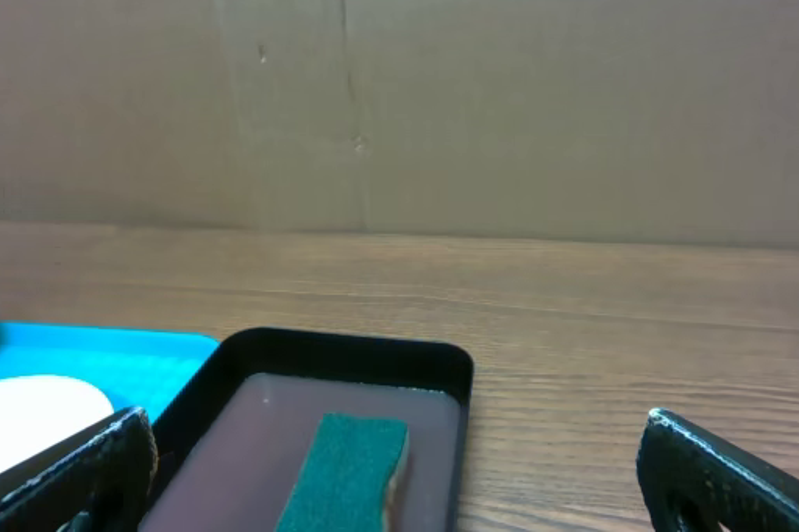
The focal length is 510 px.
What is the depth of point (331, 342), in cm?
37.5
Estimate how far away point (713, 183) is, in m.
0.543
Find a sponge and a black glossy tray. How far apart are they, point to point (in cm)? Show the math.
Sponge: pixel (340, 501), depth ≈ 25.6 cm
Black glossy tray: pixel (278, 376), depth ≈ 39.2 cm
Gap across the image ≈ 6.9 cm
Depth gap = 39.2 − 25.6 = 13.6 cm
Distance = √(gap across the image² + depth gap²) = √(6.9² + 13.6²) = 15.3 cm
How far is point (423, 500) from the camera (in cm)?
28.7
